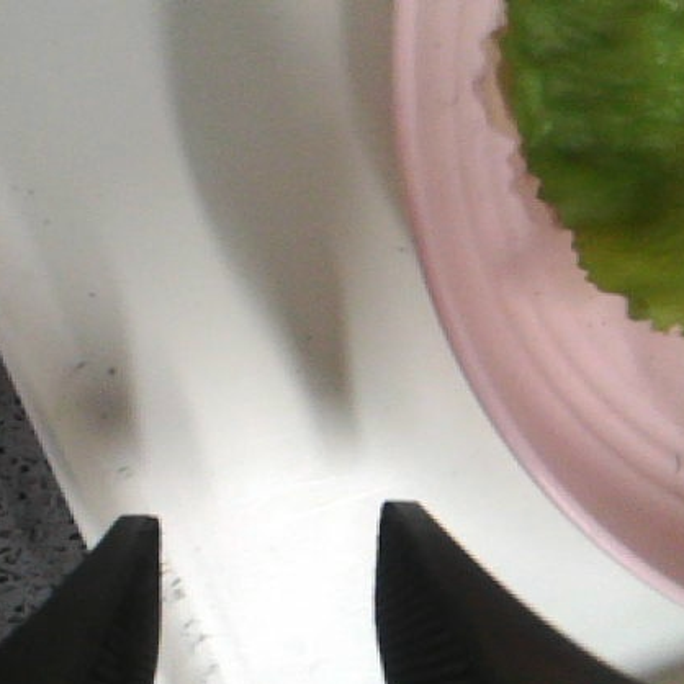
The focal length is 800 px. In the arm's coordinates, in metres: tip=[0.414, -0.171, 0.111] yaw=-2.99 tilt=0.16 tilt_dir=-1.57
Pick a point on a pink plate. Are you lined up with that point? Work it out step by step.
Pink plate: pixel (666, 441)
Spot straight below the gripper: (257, 456)
Gap right in the picture ~ 0.077 m
Gap up in the picture ~ 0.007 m
Picture right, in the arm's axes = (cos(yaw), sin(yaw)) = (cos(-2.99), sin(-2.99)) = (-0.989, -0.151)
Picture up, in the arm's axes = (-sin(yaw), cos(yaw)) = (0.151, -0.989)
Move = gap right * picture right + gap up * picture up = 0.077 * (-0.989, -0.151) + 0.007 * (0.151, -0.989) = (-0.075, -0.019) m
Goal = tip + move = (0.414, -0.171) + (-0.075, -0.019) = (0.339, -0.190) m
Distance to move = sqrt((-0.075)**2 + (-0.019)**2) = 0.077 m
Lined up (within 0.02 m)? 0.077 >= 0.02, so no
